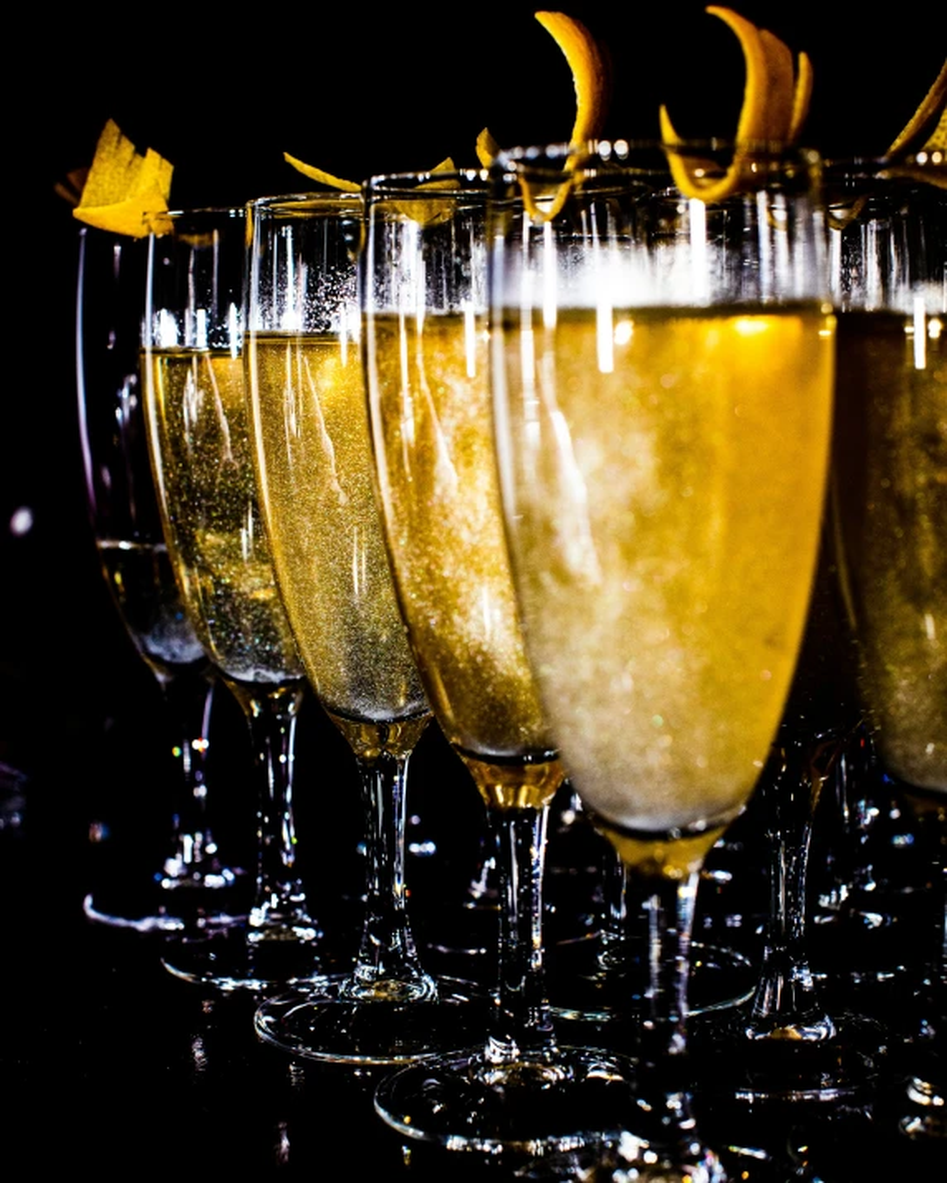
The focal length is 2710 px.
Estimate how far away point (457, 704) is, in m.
0.488
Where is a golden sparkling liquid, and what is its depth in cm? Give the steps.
Pixel: (669, 541)
Edge pixels: (659, 829), (674, 313)
Size in the image = sqrt((674 - 659)**2 + (829 - 313)**2) = 516 px
True size ~ 8.2 cm
Depth = focal length * true size / size in the image = 2710 * 8.2 / 516 = 43.1 cm
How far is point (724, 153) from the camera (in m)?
0.441
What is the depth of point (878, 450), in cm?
46.0
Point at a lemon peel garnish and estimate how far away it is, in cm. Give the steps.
Pixel: (586, 105)
Edge pixels: (533, 219), (586, 27)
Size in the image = sqrt((586 - 533)**2 + (219 - 27)**2) = 199 px
True size ~ 3.8 cm
Depth = focal length * true size / size in the image = 2710 * 3.8 / 199 = 51.7 cm
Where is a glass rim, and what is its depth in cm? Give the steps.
Pixel: (643, 146)
Edge pixels: (497, 153), (815, 149)
Size in the image = sqrt((815 - 497)**2 + (153 - 149)**2) = 318 px
True size ~ 5.2 cm
Depth = focal length * true size / size in the image = 2710 * 5.2 / 318 = 44.3 cm
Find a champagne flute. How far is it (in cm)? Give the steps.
Pixel: (899, 526)
Edge pixels: (879, 162), (926, 1135)
Size in the image = sqrt((926 - 879)**2 + (1135 - 162)**2) = 974 px
True size ~ 16.7 cm
Depth = focal length * true size / size in the image = 2710 * 16.7 / 974 = 46.5 cm
